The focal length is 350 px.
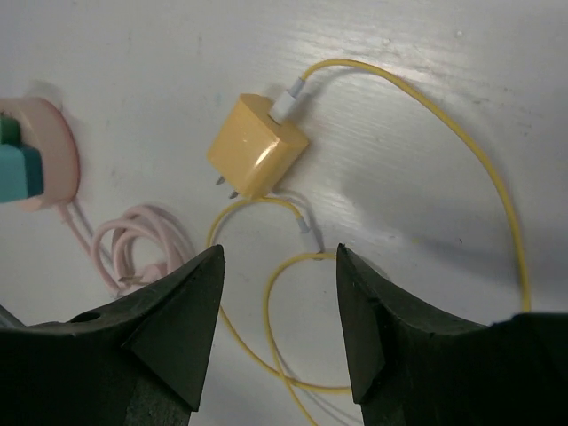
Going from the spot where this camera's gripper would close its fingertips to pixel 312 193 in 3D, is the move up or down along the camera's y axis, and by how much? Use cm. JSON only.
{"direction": "up", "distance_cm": 2.8}

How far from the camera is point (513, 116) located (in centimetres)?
14.7

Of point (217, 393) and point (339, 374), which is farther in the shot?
point (217, 393)

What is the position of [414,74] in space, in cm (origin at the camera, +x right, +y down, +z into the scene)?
(5.7, -6.3, 16.1)

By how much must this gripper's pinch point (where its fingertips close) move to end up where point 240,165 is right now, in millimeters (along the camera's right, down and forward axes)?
(-21, -43, 38)

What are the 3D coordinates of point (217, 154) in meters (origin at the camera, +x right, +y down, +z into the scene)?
(-0.040, -0.031, 0.193)

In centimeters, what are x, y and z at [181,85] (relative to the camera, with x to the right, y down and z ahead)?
(-7.2, -8.2, 22.8)

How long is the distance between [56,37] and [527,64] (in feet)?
1.066

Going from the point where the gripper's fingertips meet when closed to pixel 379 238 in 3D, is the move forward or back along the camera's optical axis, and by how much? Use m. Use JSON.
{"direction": "forward", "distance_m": 0.040}

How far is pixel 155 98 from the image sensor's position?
0.793 ft

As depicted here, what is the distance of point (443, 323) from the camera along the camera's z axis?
69 mm

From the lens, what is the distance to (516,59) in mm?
141

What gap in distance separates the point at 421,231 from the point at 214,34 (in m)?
0.163

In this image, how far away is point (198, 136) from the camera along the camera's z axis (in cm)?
23.2

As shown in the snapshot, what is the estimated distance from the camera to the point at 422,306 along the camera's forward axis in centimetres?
8.3

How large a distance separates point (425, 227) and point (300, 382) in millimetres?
145

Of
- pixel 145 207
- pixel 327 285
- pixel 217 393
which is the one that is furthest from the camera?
pixel 217 393

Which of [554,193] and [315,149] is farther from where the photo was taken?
[315,149]

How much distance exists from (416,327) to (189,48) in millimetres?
215

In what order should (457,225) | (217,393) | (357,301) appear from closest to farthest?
(357,301), (457,225), (217,393)

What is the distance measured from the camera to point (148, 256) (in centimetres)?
29.2

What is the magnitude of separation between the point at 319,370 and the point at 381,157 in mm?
148

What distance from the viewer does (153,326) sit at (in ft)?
0.243

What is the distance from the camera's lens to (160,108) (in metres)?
0.242

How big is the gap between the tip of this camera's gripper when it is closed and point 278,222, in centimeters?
7.0

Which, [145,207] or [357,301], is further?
[145,207]
